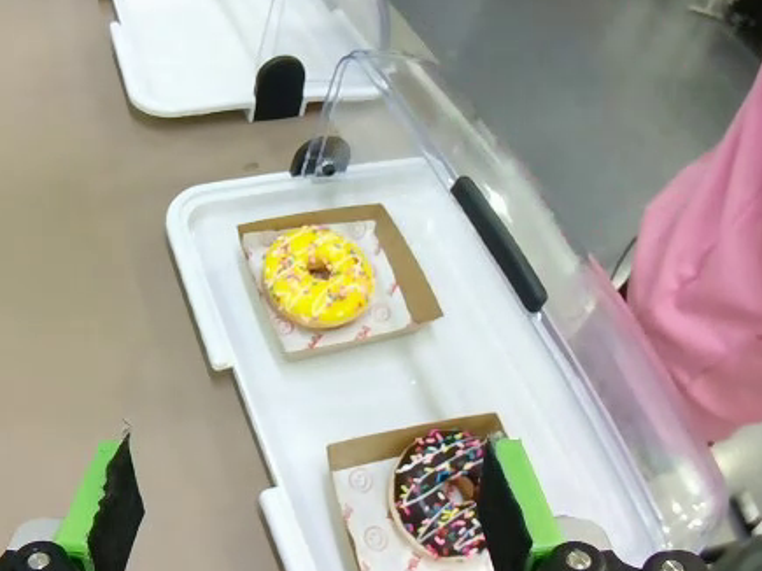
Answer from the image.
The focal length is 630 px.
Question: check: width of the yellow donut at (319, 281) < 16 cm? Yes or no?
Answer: yes

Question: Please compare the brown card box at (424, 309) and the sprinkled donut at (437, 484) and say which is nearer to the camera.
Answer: sprinkled donut

